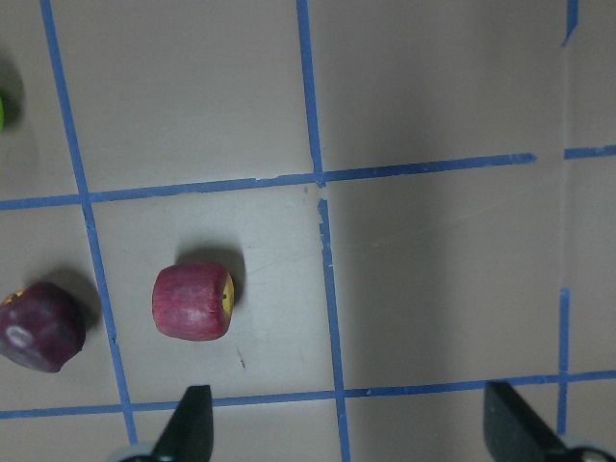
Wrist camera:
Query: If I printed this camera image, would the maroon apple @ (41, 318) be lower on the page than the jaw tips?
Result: No.
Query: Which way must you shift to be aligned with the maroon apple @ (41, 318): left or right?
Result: Left.
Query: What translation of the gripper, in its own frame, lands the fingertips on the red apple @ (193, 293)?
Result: 4.8 in left; 1.0 in down; 9.6 in forward.
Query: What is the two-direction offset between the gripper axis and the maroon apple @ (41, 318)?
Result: 10.8 in left; 2.2 in down.
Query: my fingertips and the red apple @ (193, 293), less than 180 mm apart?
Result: No.
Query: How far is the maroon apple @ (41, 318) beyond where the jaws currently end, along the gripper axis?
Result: Roughly 10.4 in.
